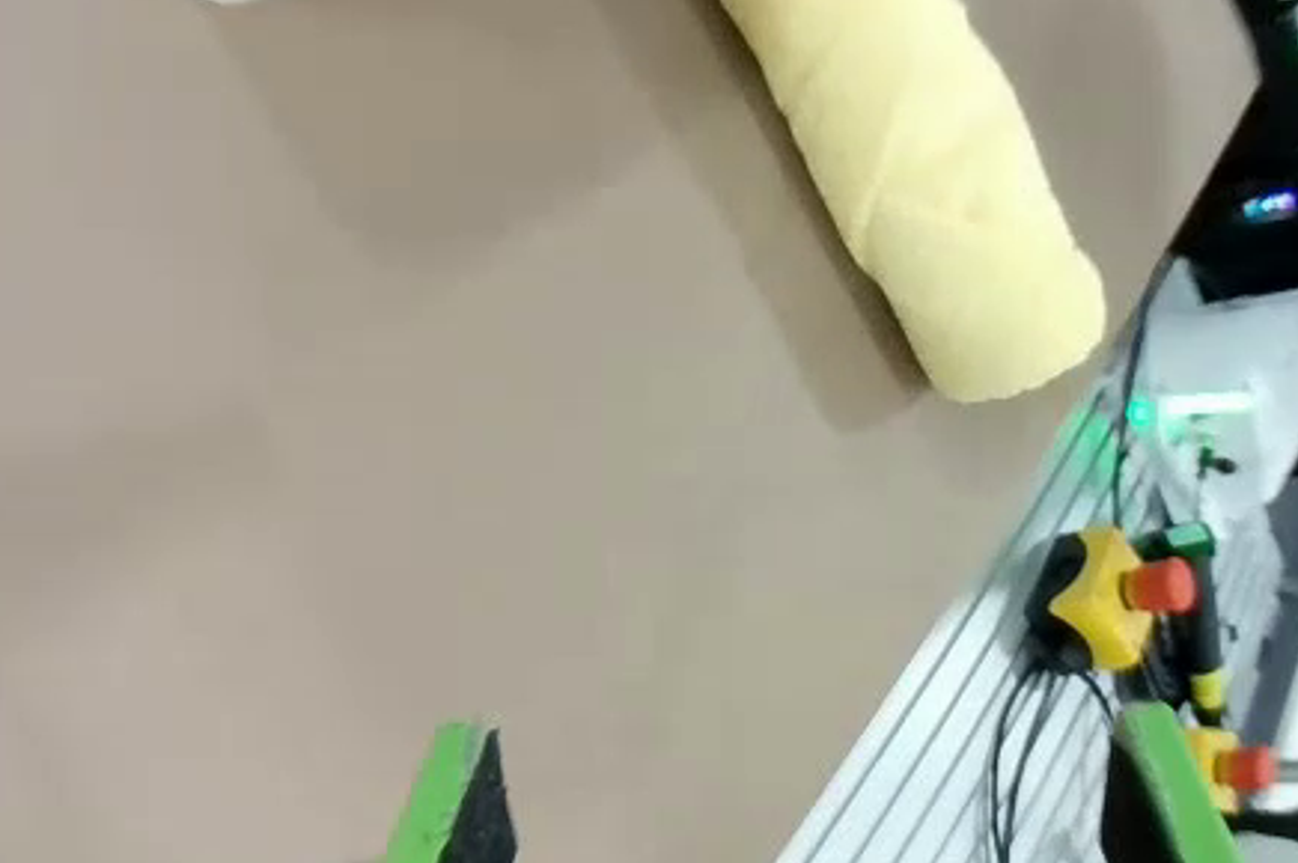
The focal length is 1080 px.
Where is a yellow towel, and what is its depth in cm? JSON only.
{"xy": [900, 111], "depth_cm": 37.4}
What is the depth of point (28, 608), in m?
0.202
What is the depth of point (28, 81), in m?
0.211
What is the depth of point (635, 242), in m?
0.348
